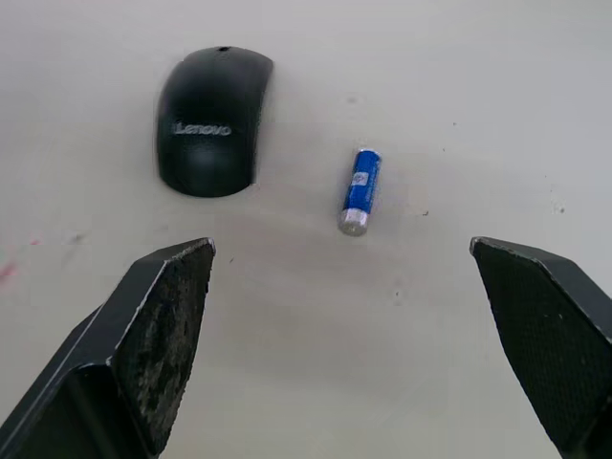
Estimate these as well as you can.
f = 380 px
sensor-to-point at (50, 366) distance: 5.5cm
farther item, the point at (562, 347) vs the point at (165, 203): the point at (165, 203)
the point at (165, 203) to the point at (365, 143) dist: 11.2cm
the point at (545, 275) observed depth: 7.1cm
